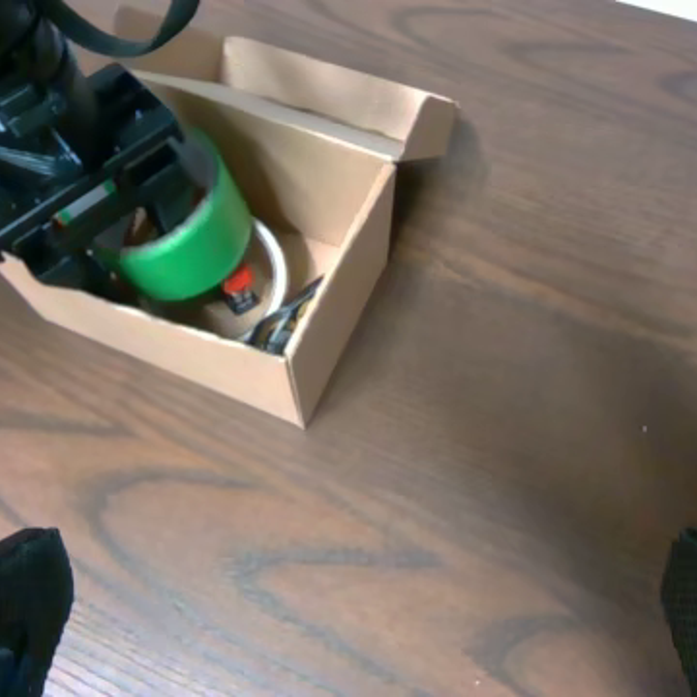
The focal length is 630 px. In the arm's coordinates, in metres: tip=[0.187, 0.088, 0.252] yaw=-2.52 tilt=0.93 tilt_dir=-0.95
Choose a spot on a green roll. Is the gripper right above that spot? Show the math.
Green roll: at (177, 268)
Spot straight below the gripper: (362, 657)
Error right in the picture ≈ -0.097 m
Error up in the picture ≈ 0.175 m
Picture right, in the arm's axes = (cos(yaw), sin(yaw)) = (cos(-2.52), sin(-2.52)) = (-0.813, -0.582)
Picture up, in the arm's axes = (-sin(yaw), cos(yaw)) = (0.582, -0.813)
Move = error right × picture right + error up × picture up = -0.097 × (-0.813, -0.582) + 0.175 × (0.582, -0.813) = (0.181, -0.086) m
Goal = tip + move = (0.187, 0.088) + (0.181, -0.086) = (0.368, 0.002) m
Distance to move = √(0.181² + (-0.086)²) = 0.200 m
Lined up (within 0.02 m)? 0.200 ≥ 0.02, so no
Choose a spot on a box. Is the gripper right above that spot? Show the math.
Box: at (314, 126)
Spot straight below the gripper: (362, 657)
Error right in the picture ≈ -0.029 m
Error up in the picture ≈ 0.263 m
Picture right, in the arm's axes = (cos(yaw), sin(yaw)) = (cos(-2.52), sin(-2.52)) = (-0.813, -0.582)
Picture up, in the arm's axes = (-sin(yaw), cos(yaw)) = (0.582, -0.813)
Move = error right × picture right + error up × picture up = -0.029 × (-0.813, -0.582) + 0.263 × (0.582, -0.813) = (0.177, -0.197) m
Goal = tip + move = (0.187, 0.088) + (0.177, -0.197) = (0.364, -0.109) m
Distance to move = √(0.177² + (-0.197)²) = 0.265 m
Lined up (within 0.02 m)? 0.265 ≥ 0.02, so no
